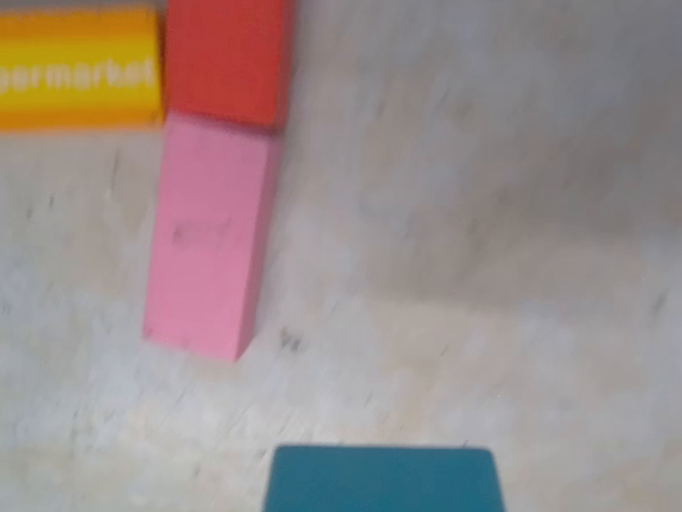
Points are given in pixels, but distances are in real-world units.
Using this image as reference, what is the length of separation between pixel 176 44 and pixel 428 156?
70mm

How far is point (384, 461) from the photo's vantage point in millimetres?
75

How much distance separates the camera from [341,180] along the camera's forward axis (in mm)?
164

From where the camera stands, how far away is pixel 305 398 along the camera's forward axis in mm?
180

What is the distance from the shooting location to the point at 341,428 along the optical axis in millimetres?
180

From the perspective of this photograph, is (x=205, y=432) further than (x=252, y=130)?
Yes

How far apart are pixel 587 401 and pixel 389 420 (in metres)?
0.060

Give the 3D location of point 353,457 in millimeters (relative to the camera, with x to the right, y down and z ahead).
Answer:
(2, 25, 76)

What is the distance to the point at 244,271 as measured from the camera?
0.159 meters

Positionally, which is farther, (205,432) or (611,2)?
(205,432)

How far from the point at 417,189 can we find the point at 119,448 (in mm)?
123

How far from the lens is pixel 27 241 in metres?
0.181

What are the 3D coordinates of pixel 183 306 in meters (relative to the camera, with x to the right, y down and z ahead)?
(-0.043, 0.013, 0.164)

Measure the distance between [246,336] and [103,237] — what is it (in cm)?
5.1

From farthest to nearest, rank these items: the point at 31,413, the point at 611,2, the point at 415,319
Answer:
the point at 31,413 > the point at 415,319 > the point at 611,2

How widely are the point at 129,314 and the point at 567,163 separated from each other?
0.135 m

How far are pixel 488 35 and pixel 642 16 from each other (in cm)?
4.0

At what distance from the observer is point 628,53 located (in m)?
0.147

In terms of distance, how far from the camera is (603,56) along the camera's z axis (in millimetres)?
148

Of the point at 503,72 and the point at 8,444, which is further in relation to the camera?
the point at 8,444

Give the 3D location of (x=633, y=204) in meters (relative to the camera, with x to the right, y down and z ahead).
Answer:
(0.081, -0.013, 0.155)

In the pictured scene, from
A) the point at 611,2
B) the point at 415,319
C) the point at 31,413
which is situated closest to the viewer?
the point at 611,2

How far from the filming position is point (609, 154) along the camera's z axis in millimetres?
153
